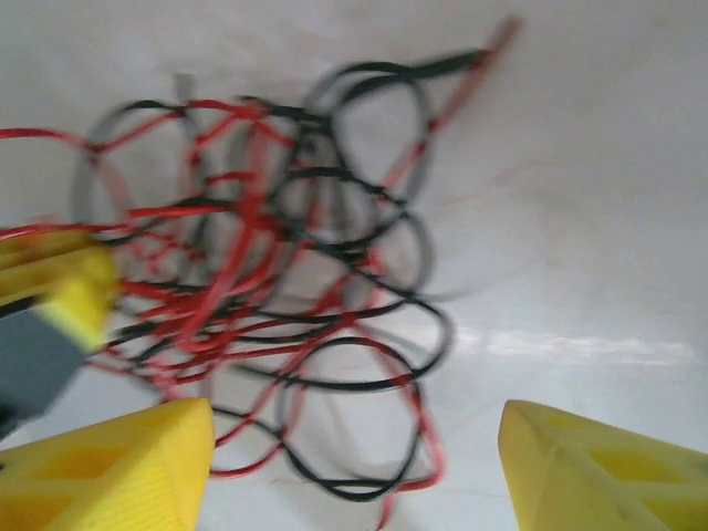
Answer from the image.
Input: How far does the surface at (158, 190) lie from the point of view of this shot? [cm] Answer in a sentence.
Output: The surface at (158, 190) sits about 22.2 centimeters away.
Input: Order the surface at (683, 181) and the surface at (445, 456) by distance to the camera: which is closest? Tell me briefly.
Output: The surface at (683, 181), I think.
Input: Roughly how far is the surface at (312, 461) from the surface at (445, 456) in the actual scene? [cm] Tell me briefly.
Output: Close to 7.6 centimeters.
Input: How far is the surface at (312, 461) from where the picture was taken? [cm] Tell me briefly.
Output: 23.2 centimeters or so.
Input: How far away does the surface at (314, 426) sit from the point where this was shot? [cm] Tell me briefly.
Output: Roughly 22.4 centimeters from the viewpoint.
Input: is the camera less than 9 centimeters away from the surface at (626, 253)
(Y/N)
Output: N
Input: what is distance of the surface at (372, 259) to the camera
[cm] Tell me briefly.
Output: About 17.9 centimeters from the camera.
